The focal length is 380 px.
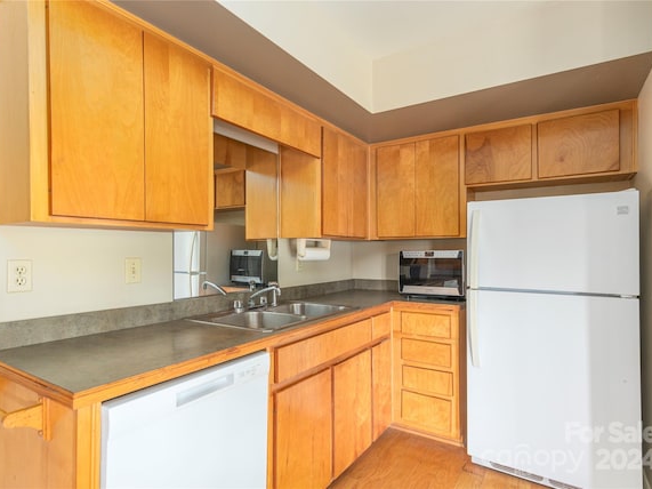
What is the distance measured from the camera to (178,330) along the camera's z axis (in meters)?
1.65

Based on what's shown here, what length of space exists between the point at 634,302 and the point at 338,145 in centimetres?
192

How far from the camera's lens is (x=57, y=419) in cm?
99

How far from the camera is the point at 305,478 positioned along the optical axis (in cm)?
179

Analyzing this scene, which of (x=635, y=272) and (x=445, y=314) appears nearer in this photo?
(x=635, y=272)

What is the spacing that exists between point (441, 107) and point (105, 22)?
184 centimetres

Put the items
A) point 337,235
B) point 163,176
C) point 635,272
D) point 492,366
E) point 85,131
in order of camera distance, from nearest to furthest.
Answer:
point 85,131 → point 163,176 → point 635,272 → point 492,366 → point 337,235

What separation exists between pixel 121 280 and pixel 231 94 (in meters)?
1.00

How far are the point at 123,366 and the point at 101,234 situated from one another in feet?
2.29

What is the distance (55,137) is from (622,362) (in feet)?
8.57

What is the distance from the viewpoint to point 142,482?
1.06 meters

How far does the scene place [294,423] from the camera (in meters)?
1.72

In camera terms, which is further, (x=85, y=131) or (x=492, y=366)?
(x=492, y=366)

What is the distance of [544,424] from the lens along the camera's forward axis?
6.91 ft

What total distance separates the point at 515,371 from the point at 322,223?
4.74 ft

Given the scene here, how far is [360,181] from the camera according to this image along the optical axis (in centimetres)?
299

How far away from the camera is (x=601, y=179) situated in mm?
2492

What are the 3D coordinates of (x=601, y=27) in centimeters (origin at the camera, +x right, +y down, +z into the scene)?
(130, -102, 181)

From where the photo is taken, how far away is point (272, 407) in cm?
160

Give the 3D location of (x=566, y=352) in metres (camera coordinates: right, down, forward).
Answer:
(1.28, 0.57, 2.04)

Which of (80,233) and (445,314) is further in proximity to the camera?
(445,314)

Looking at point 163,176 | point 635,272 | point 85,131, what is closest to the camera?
point 85,131

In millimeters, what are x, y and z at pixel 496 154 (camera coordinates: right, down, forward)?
(1169, -618, 2630)
